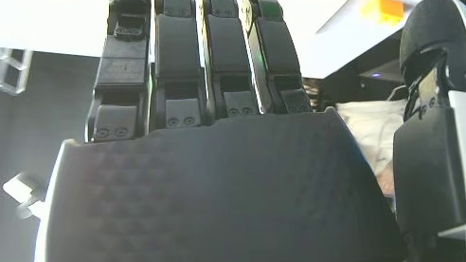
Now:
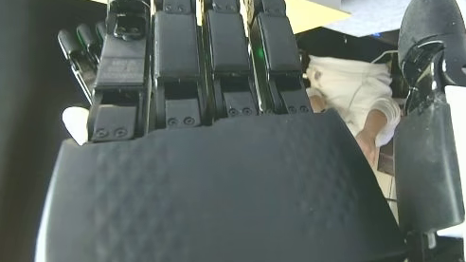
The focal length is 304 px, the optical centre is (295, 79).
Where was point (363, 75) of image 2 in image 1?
[385, 113]
